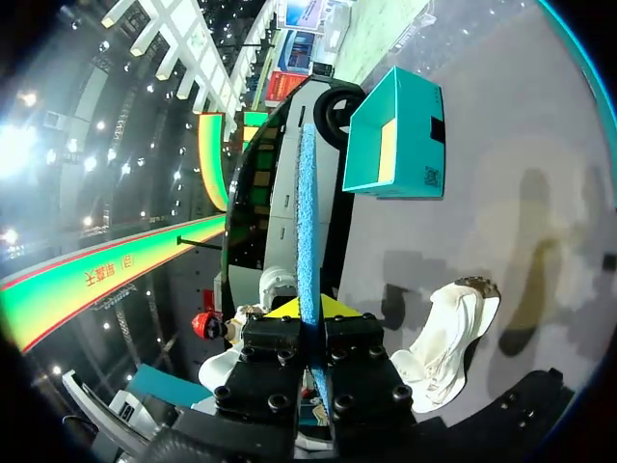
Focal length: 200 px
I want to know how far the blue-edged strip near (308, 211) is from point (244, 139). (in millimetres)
6989 millimetres or so.
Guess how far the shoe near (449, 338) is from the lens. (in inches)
About 8.4 inches.
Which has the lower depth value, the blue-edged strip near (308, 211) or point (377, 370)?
Point (377, 370) is the nearer one.
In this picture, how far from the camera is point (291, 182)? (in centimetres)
I'd say 257.3 centimetres.
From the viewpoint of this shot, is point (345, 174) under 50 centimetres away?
no
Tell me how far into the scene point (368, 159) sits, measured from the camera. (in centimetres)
That's 72.8 centimetres.
